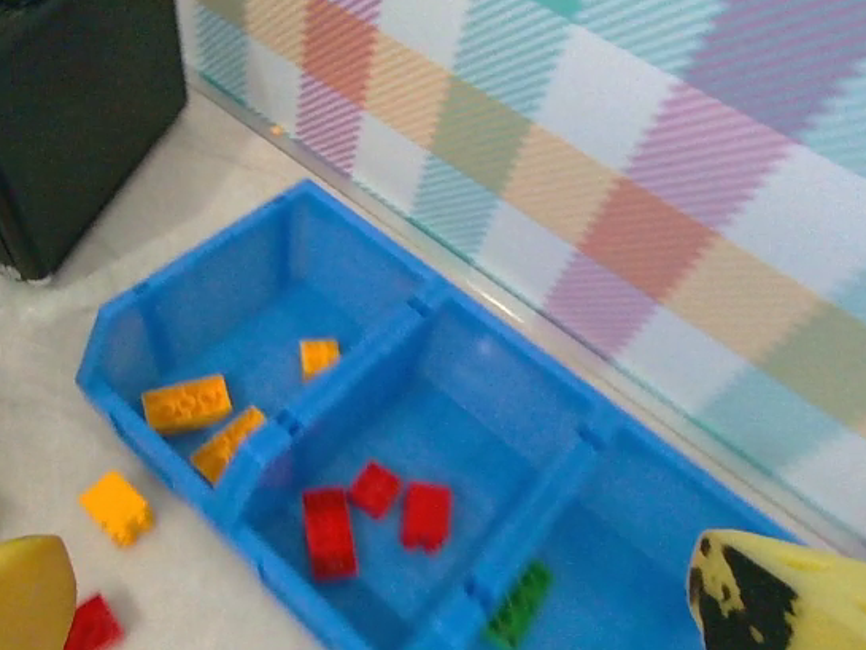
Prompt: Once the photo is flipped top to bottom, which side of the frame holds the yellow lego at (112, 502), right or left?
Response: left

Prompt: To bring the orange-yellow brick at (213, 456) to the middle of the view, should the viewport pan right or left?
Response: left

